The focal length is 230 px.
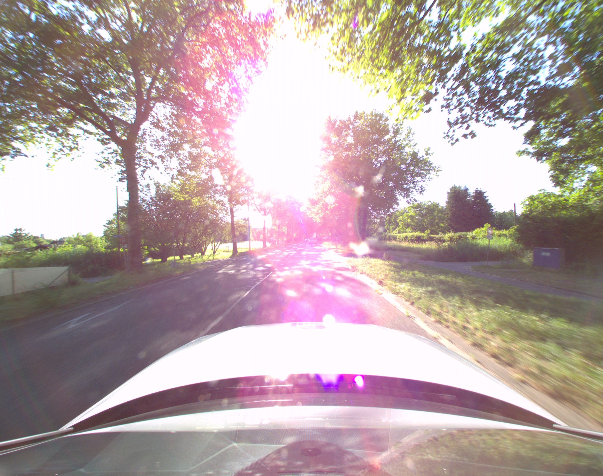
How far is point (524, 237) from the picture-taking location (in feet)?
49.8

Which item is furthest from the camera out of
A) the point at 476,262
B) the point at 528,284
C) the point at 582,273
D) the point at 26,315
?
the point at 476,262

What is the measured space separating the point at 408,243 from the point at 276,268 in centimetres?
3527

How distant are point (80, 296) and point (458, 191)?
72549 millimetres

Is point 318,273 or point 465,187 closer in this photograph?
point 318,273

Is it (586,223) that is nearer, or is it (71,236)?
(586,223)

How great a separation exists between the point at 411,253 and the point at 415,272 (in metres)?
25.7

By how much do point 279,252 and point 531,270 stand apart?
19004 millimetres

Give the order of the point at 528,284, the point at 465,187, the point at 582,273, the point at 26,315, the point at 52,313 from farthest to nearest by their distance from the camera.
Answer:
the point at 465,187
the point at 582,273
the point at 528,284
the point at 52,313
the point at 26,315

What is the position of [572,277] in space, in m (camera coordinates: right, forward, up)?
(13.16, 11.13, -1.98)

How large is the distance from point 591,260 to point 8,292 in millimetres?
29268

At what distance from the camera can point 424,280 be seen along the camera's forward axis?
665 cm

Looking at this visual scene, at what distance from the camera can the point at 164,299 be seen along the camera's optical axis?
581 centimetres

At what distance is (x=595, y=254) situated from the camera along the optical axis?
11955mm

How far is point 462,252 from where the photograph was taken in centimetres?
2210

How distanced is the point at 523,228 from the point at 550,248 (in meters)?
2.67

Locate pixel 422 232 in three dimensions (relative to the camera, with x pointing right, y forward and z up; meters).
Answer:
(25.39, 49.22, 1.02)

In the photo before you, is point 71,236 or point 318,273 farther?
point 71,236

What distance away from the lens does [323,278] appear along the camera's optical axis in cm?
844

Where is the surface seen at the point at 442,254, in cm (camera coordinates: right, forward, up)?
(1370, 2267, -179)

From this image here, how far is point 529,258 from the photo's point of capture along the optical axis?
51.6 feet

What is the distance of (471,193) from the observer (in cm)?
6958

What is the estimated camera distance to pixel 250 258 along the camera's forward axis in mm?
17466
